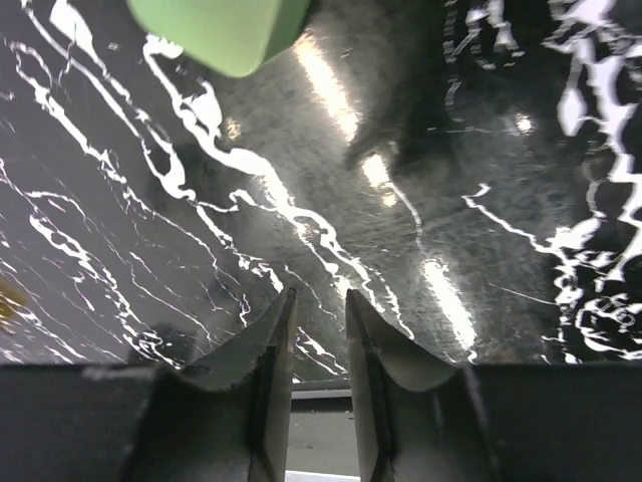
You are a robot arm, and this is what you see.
axial distance tip to the green power strip at (x=233, y=35)	1.5 inches
the green power strip at (x=233, y=35) sideways distance from gripper	left by 1.0 inches
